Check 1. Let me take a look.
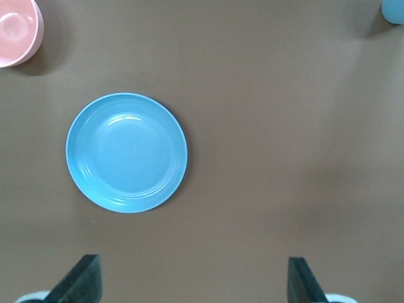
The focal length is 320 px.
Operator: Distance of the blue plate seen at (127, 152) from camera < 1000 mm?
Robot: yes
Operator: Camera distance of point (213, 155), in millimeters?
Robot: 540
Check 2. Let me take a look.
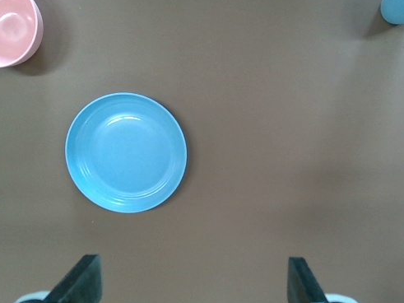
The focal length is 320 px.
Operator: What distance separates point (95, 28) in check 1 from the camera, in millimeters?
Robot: 522
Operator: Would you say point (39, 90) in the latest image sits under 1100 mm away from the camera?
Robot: yes
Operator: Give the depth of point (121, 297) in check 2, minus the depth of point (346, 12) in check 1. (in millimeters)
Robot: 81
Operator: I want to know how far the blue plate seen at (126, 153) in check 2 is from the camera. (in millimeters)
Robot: 543
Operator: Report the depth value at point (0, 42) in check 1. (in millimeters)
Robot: 524
